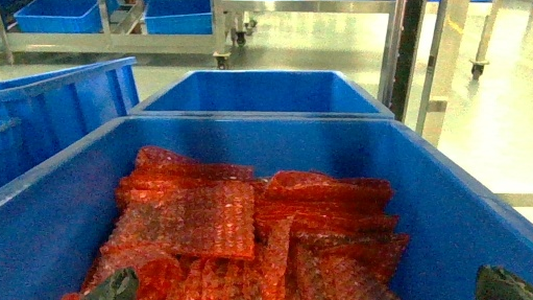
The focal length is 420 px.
What is the lateral distance, with direction, from the gripper tips to the large blue bin at pixel (23, 245) (mm)? -> left by 184
If the gripper moves 90 mm in the direction it points, is it still short of the large blue bin at pixel (23, 245), or not? -> Yep.
